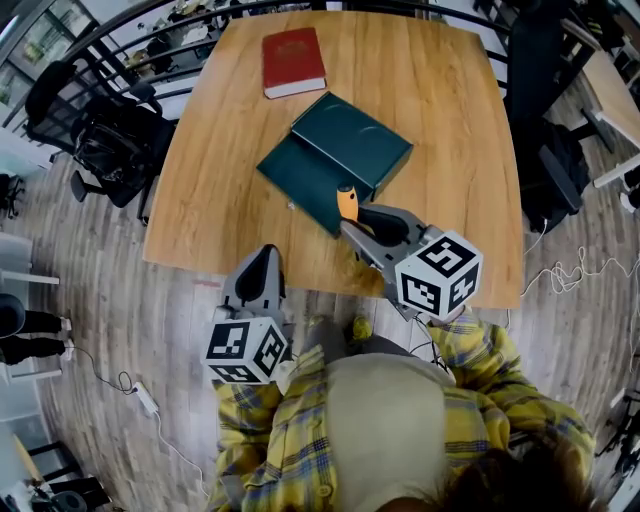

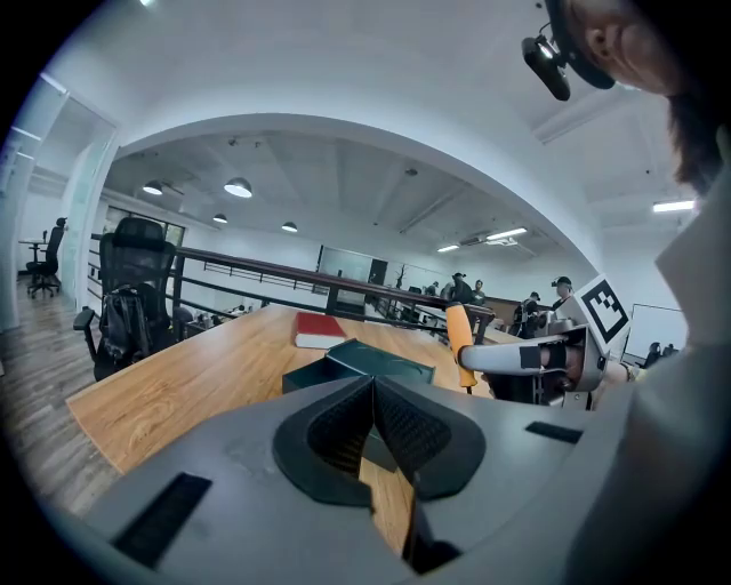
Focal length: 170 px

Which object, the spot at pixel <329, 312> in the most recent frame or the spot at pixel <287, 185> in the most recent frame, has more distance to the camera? the spot at pixel <287, 185> in the most recent frame
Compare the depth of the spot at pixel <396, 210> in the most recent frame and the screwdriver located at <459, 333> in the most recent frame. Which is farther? the spot at pixel <396, 210> in the most recent frame
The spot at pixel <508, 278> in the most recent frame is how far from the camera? about 4.40 m
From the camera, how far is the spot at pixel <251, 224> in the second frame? about 4.89 m
